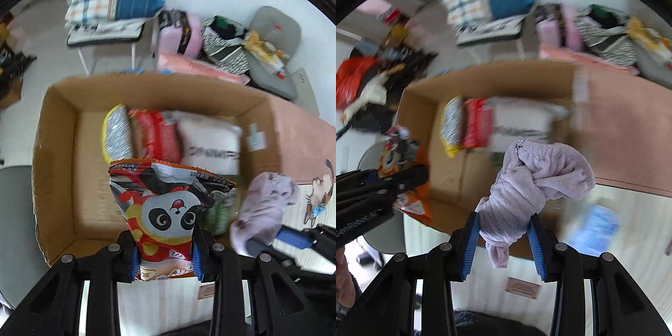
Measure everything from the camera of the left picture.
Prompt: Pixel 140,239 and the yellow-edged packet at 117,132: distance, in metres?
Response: 0.188 metres

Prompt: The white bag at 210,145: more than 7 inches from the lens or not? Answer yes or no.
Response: Yes

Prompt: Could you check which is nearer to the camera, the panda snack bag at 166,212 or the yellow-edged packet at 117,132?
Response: The panda snack bag

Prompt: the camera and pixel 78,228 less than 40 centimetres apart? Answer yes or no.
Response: Yes

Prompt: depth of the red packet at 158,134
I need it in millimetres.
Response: 244 millimetres

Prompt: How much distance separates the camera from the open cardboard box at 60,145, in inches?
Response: 8.2 inches

